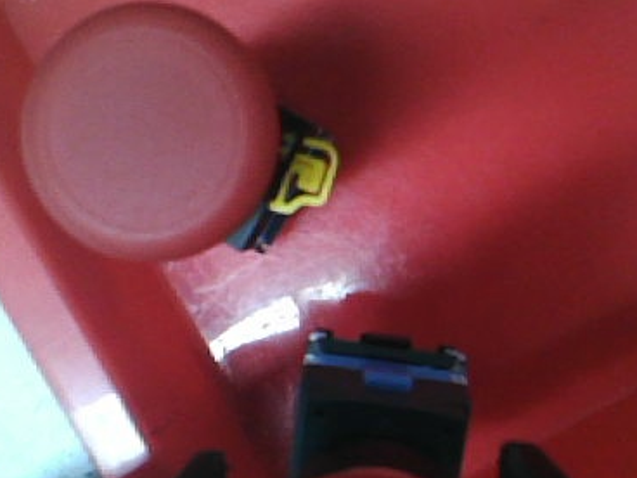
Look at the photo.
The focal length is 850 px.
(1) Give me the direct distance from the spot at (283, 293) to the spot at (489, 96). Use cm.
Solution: Roughly 6.8 centimeters.
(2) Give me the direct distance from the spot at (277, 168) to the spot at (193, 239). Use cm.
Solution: Roughly 3.9 centimeters.
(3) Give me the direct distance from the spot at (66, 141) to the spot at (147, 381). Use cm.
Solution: Roughly 6.9 centimeters.
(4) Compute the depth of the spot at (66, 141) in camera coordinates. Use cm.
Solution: Roughly 13.3 centimeters.
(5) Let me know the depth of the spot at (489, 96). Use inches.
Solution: Roughly 7.9 inches.
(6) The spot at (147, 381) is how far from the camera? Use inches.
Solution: Roughly 7.3 inches.
